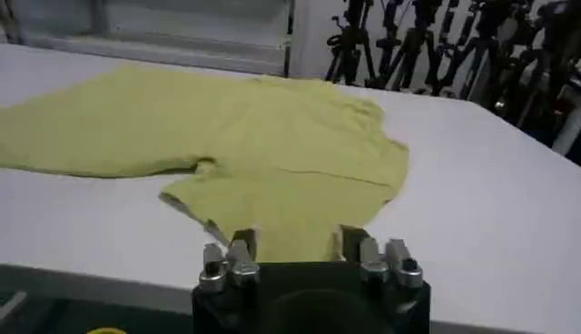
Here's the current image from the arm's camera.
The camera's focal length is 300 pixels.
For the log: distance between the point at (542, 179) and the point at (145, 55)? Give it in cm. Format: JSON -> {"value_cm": 124.4}
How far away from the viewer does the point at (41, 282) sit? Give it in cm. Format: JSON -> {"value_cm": 19.7}
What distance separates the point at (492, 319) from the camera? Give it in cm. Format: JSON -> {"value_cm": 19.4}
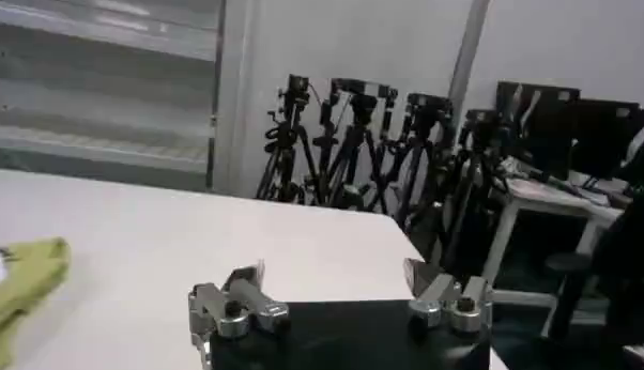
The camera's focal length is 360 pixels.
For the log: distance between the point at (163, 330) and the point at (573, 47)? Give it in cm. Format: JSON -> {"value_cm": 232.3}
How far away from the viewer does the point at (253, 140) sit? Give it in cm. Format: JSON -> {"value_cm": 175.4}
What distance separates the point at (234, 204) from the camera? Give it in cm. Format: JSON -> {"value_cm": 73.1}
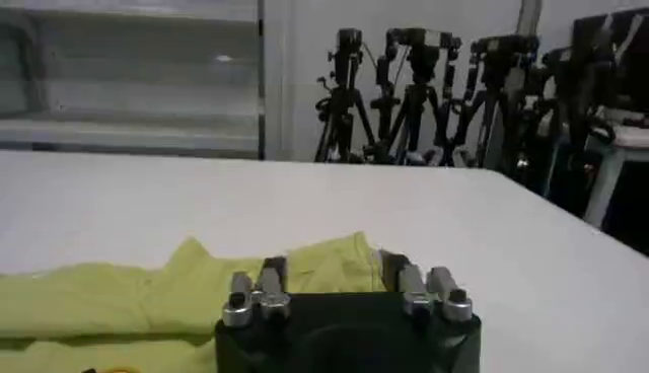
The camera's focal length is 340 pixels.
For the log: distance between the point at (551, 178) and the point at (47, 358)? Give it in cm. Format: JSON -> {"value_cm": 135.9}
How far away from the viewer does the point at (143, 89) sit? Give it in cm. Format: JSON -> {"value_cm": 132.6}
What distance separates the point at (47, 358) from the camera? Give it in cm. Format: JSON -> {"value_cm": 18.3}
